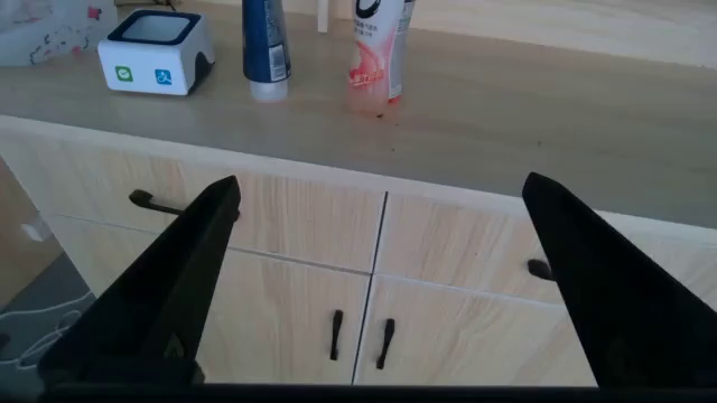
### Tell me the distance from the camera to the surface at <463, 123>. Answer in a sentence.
The range from the camera to the surface at <463, 123> is 17.6 inches.

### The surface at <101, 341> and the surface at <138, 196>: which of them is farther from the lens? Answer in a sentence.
Checking the surface at <101, 341> against the surface at <138, 196>, the farther from the camera turns out to be the surface at <138, 196>.

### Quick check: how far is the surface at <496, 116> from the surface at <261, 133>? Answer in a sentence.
Measured in 3D, the distance from the surface at <496, 116> to the surface at <261, 133> is 11.4 inches.

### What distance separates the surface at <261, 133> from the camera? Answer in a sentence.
From the look of it, the surface at <261, 133> is 15.9 inches from the camera.

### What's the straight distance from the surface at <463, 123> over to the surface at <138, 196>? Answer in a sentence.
Between the surface at <463, 123> and the surface at <138, 196>, the distance is 15.6 inches.

